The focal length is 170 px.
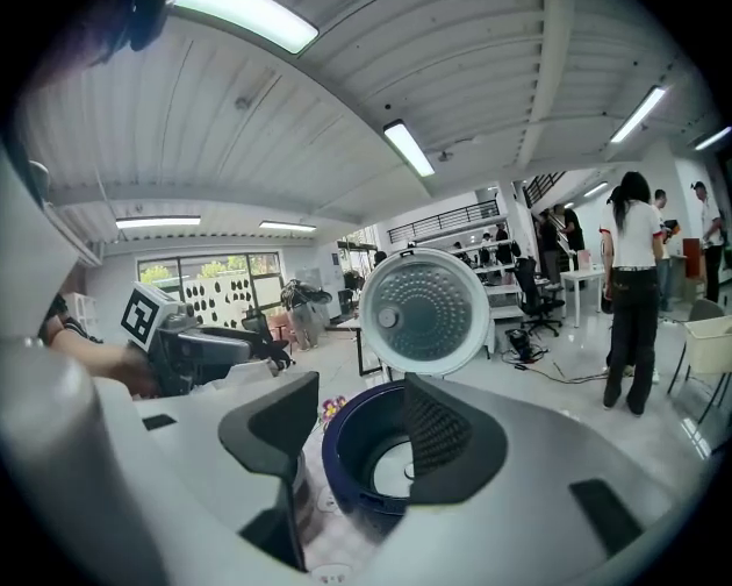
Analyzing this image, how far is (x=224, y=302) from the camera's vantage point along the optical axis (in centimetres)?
345.6

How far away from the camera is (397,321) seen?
378 mm

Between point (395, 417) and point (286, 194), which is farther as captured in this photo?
point (286, 194)

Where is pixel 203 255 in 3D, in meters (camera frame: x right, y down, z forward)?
(-3.684, -0.839, 3.071)

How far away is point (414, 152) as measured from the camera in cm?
159.5

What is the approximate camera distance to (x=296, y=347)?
374.2 cm

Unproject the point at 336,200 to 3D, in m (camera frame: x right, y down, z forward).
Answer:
(-0.575, -1.798, 3.134)

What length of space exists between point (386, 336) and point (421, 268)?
0.565 feet

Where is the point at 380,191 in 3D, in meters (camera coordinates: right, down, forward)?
(0.282, -1.946, 3.056)

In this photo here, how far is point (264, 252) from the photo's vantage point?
4.261 m

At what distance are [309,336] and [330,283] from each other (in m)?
2.085

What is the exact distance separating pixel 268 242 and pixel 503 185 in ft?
18.047

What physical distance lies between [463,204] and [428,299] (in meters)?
4.838

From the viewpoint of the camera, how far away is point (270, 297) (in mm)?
4342

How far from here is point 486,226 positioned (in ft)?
9.415

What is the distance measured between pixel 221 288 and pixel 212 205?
2.313m

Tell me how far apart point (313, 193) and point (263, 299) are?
2983mm

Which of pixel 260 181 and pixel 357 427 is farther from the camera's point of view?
pixel 260 181

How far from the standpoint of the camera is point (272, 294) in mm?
4399

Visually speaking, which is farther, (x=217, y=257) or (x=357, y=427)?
(x=217, y=257)

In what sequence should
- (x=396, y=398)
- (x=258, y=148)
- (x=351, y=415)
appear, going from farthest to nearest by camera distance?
(x=258, y=148)
(x=396, y=398)
(x=351, y=415)

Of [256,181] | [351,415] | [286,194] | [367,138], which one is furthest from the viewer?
[286,194]

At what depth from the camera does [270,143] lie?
140.0 cm
